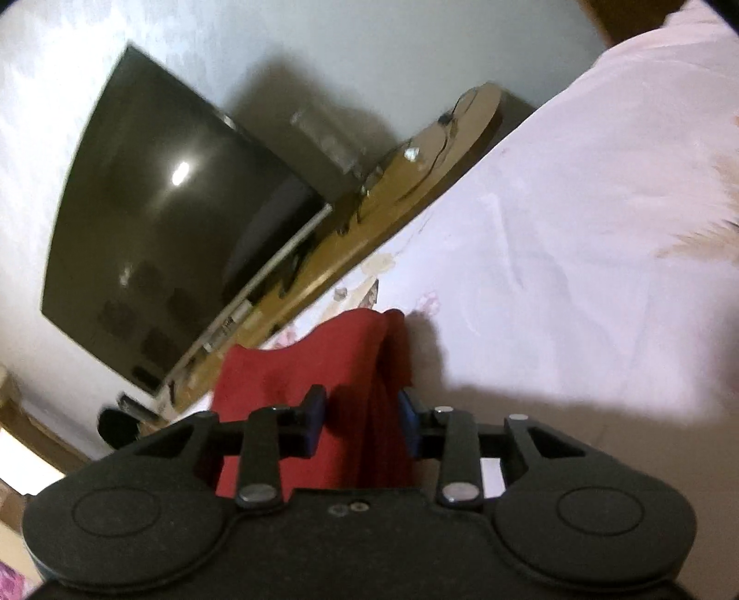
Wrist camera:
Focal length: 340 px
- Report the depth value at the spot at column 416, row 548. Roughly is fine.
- 4 cm
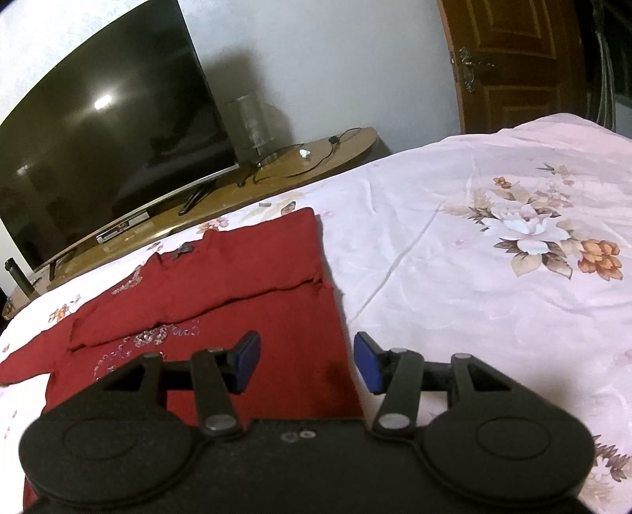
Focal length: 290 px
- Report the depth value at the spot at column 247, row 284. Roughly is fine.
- 33 cm
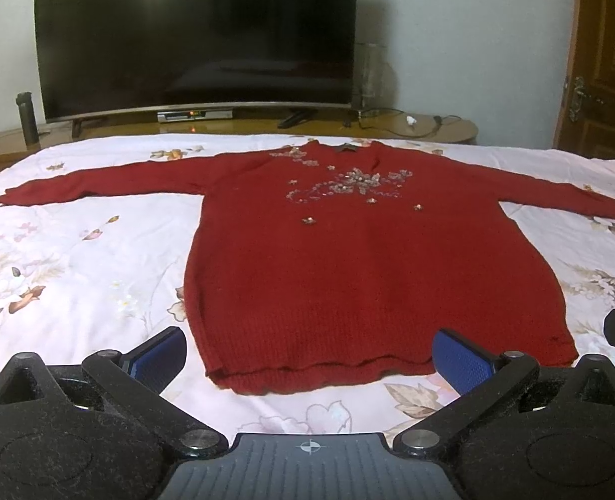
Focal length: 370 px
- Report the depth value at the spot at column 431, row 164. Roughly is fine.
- 66 cm
